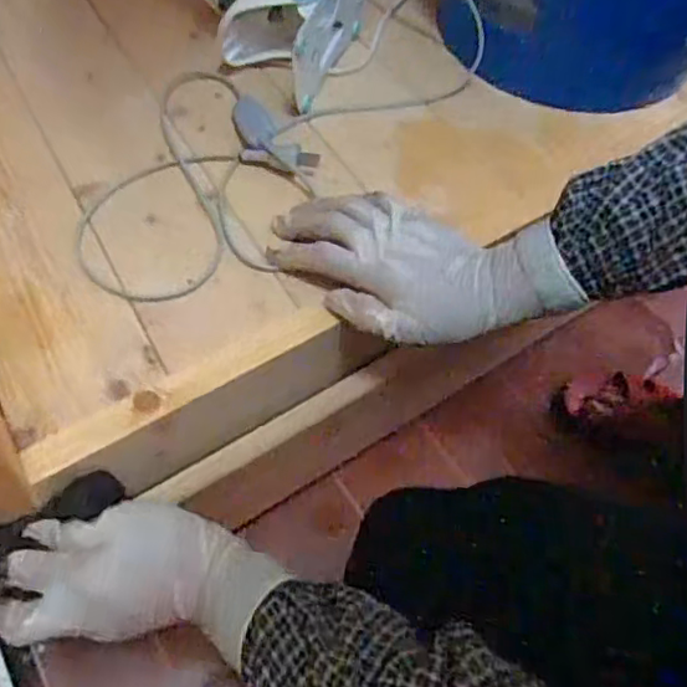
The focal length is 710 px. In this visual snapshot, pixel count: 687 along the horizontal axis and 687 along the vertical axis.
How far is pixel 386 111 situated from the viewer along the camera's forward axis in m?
0.582

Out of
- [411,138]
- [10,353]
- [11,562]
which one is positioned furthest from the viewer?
[411,138]

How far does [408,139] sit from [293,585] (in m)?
0.351

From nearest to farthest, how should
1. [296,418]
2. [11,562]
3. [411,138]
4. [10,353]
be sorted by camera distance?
1. [11,562]
2. [10,353]
3. [296,418]
4. [411,138]

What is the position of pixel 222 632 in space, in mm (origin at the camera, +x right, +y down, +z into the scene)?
(-66, 150, 395)

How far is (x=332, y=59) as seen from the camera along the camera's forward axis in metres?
0.587

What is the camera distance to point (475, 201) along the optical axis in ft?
1.826

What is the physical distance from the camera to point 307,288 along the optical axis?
19.13 inches

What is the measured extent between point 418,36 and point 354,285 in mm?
309

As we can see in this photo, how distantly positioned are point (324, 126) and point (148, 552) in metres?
0.341

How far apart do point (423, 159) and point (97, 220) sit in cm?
26.0

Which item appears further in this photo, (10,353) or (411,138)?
(411,138)

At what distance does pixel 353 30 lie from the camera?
0.622m

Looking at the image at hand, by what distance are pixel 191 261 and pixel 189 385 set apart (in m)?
0.098

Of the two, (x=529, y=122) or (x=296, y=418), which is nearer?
(x=296, y=418)

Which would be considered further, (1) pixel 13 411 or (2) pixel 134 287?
(2) pixel 134 287

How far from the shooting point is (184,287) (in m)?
0.472

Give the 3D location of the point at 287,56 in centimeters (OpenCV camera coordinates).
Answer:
(-4.7, -25.0, 58.9)

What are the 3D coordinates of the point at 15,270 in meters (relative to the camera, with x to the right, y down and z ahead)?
(-0.226, -0.049, 0.462)

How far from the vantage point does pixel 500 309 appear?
1.485ft

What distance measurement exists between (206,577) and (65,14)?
0.518 metres

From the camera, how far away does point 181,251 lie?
0.484 m

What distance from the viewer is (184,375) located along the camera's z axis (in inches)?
17.02
